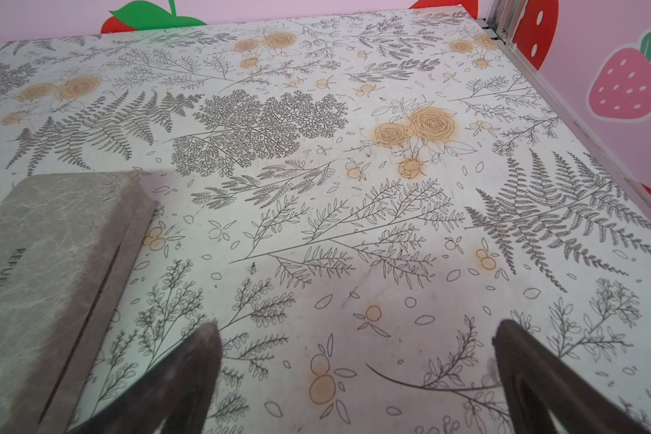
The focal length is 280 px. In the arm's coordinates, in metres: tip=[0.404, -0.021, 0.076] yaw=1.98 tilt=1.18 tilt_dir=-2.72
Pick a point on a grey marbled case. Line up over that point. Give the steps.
Grey marbled case: pixel (41, 282)
Going straight down, the gripper lands at: (359, 381)
Offset right in the image ≈ -0.177 m
Offset up in the image ≈ 0.036 m
Image right, in the arm's axes = (cos(yaw), sin(yaw)) = (cos(1.98), sin(1.98)) = (-0.398, 0.917)
Image up, in the arm's axes = (-sin(yaw), cos(yaw)) = (-0.917, -0.398)
Move = offset right × image right + offset up × image up = -0.177 × (-0.398, 0.917) + 0.036 × (-0.917, -0.398) = (0.037, -0.177) m
Goal = tip + move = (0.404, -0.021) + (0.037, -0.177) = (0.441, -0.198) m
Length of the move = √(0.037² + (-0.177)²) = 0.181 m
Lined up to begin with (within 0.02 m)? 0.181 ≥ 0.02, so no
